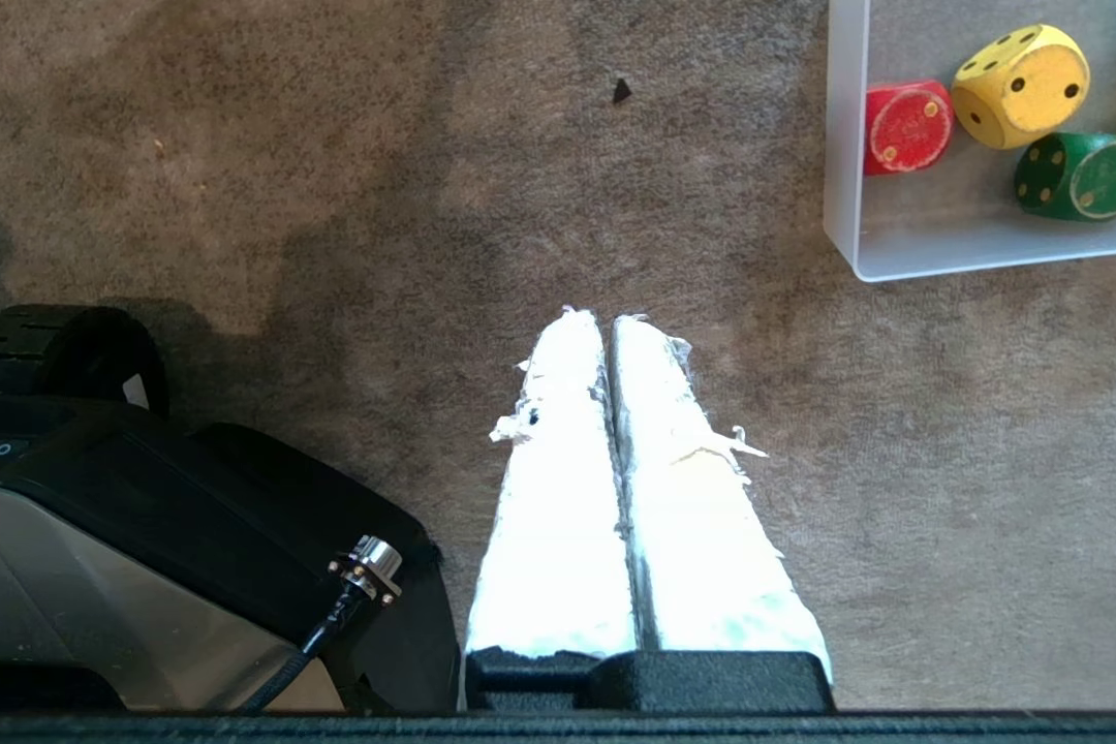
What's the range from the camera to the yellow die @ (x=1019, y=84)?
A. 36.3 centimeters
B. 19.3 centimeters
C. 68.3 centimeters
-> A
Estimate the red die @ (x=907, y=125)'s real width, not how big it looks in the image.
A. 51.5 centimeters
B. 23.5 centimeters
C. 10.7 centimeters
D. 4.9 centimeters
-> D
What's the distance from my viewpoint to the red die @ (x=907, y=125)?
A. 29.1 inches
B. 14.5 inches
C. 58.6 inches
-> B
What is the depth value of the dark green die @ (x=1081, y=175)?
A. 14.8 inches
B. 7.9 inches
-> A
